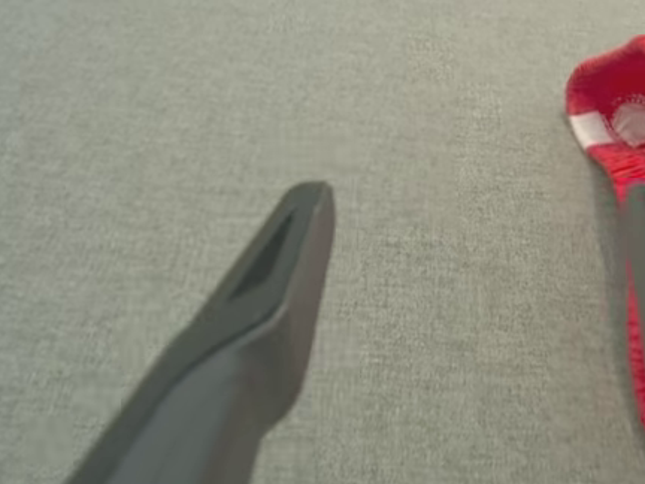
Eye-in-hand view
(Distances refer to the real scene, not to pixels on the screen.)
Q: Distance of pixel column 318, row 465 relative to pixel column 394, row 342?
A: 4.2 cm
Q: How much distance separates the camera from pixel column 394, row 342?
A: 21.9 cm
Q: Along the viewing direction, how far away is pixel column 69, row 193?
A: 26.6 cm
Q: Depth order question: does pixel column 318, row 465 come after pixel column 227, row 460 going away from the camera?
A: yes
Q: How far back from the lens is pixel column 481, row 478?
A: 19.2 cm
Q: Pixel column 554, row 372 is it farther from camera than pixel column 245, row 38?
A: no
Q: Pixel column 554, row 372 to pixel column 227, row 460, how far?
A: 15.4 cm
